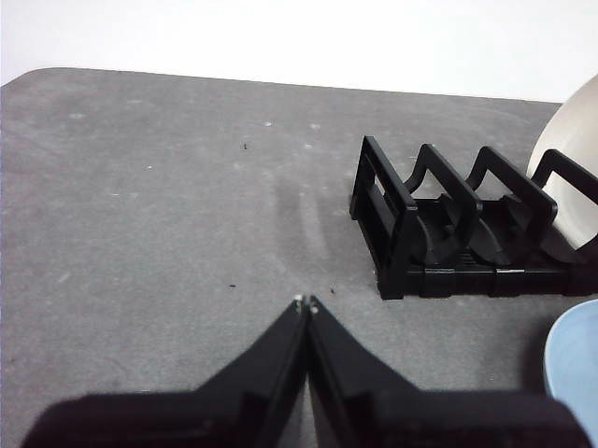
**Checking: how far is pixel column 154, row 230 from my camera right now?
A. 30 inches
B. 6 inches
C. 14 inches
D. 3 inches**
C

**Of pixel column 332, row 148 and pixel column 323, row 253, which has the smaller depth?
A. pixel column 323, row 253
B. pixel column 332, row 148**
A

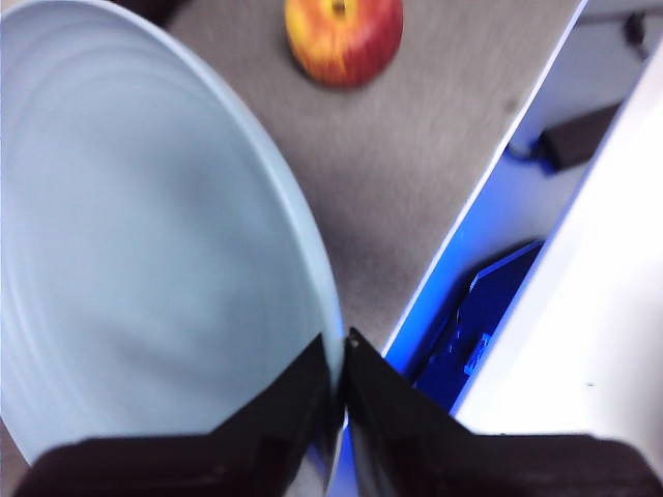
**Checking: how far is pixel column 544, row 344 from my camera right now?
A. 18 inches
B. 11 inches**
B

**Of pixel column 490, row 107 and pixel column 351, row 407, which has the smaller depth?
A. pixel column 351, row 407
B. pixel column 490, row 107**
A

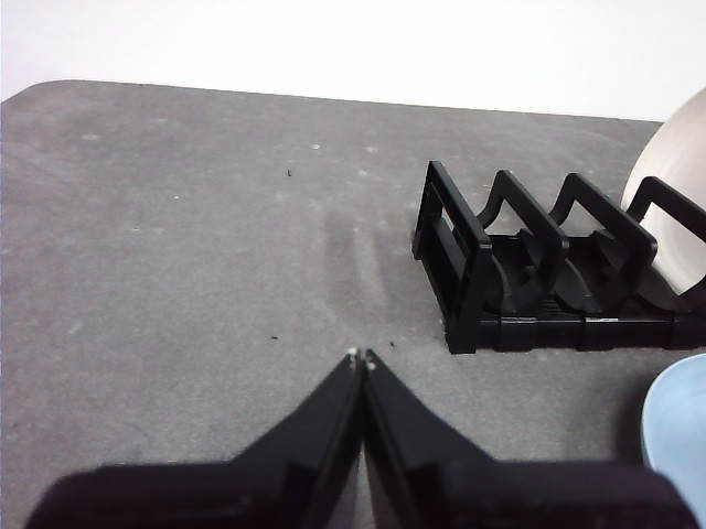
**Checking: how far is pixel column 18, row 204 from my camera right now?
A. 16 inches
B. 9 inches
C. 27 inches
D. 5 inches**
A

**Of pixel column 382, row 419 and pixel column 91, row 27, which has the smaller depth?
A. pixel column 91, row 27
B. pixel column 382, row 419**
B

